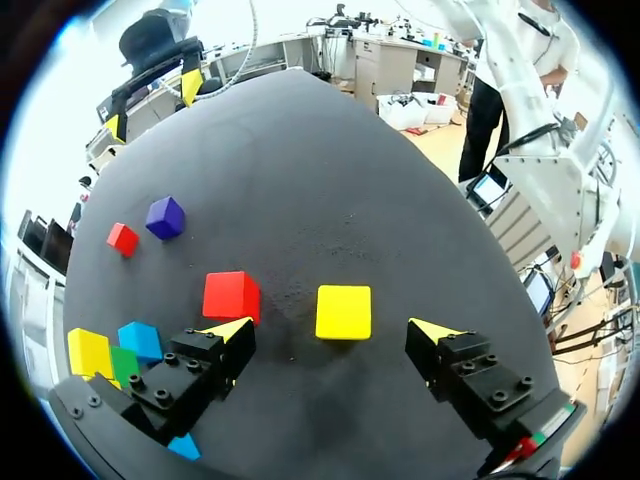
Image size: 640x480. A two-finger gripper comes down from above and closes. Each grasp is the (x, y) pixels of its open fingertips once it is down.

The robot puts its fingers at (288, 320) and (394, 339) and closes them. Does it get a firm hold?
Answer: Yes

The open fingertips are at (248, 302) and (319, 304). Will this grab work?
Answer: No

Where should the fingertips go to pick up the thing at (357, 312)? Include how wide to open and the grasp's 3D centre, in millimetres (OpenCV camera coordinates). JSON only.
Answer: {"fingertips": [[303, 316], [381, 316]], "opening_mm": 53, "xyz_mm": [9, 49, 136]}

